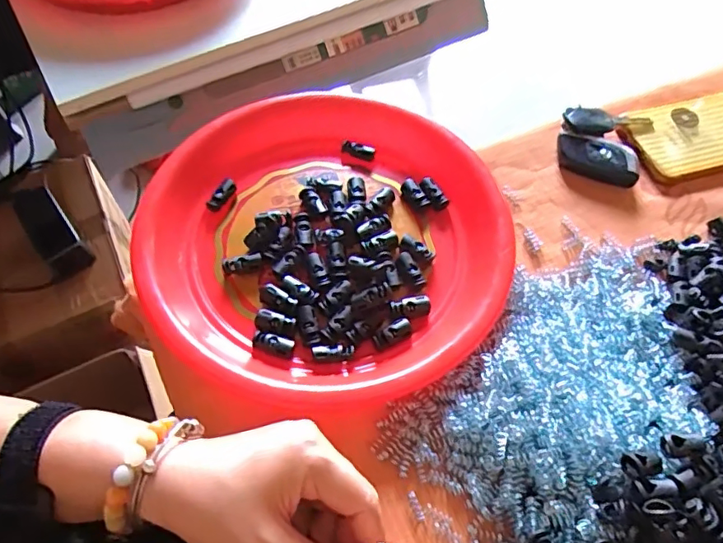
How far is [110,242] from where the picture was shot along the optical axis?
759 millimetres

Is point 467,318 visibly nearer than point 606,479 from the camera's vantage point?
No

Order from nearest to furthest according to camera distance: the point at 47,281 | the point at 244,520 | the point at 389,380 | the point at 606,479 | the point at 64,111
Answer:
the point at 244,520, the point at 606,479, the point at 389,380, the point at 64,111, the point at 47,281

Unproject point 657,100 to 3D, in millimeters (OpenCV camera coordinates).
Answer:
(268, -154, 505)

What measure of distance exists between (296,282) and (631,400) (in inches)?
8.59

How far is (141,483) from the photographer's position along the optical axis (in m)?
0.253

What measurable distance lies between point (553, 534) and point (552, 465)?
3.5cm

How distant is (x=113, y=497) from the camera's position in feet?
0.808

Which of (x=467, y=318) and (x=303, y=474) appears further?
(x=467, y=318)

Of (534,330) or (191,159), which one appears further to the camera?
(191,159)

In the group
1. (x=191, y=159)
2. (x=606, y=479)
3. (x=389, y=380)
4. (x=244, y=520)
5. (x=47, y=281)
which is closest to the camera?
(x=244, y=520)

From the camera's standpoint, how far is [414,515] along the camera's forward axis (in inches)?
11.99

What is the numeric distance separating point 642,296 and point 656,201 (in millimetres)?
103

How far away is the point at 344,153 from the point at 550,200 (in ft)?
0.550

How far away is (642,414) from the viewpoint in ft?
1.003

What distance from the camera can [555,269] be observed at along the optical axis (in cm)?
39.6

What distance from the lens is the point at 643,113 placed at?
0.476 m

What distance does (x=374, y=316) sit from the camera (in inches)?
14.13

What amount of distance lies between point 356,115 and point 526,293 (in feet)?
0.635

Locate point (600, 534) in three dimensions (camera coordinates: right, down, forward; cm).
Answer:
(12.3, 13.5, 27.4)

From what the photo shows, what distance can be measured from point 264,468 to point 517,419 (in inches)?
5.87

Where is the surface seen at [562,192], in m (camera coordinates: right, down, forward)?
(0.160, -0.062, 0.437)

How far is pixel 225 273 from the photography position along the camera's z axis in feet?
1.236
